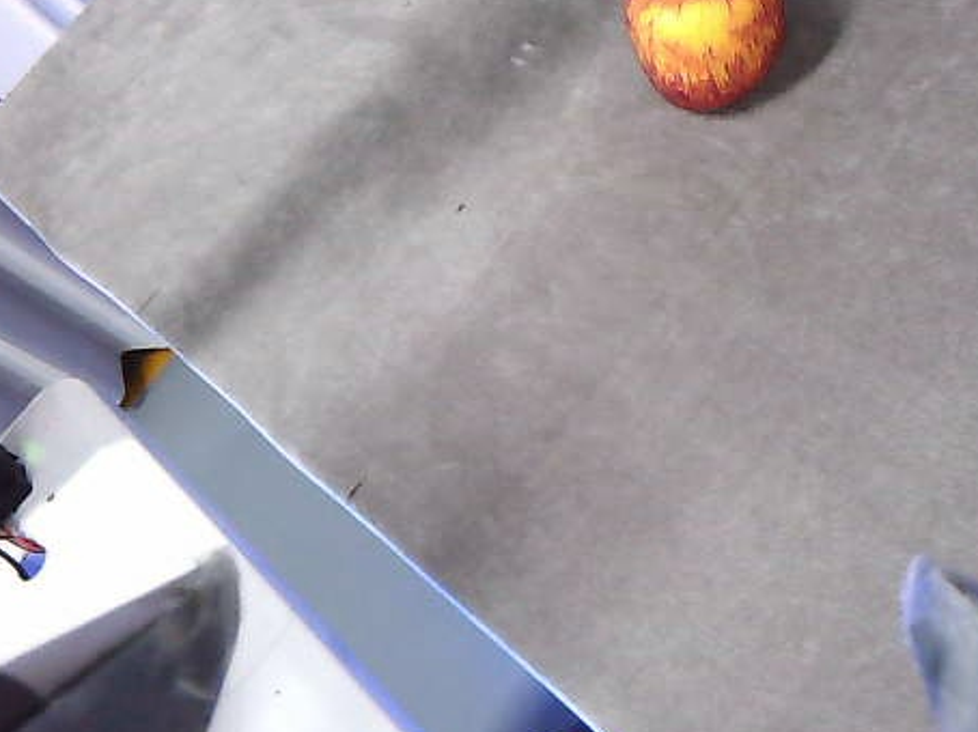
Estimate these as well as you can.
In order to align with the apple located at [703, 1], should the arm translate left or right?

Right

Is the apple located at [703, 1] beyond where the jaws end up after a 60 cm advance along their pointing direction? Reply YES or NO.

NO

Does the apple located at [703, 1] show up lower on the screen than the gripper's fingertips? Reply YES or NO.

NO

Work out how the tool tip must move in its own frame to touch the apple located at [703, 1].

Right 5.3 cm; up 8.0 cm; forward 32.5 cm

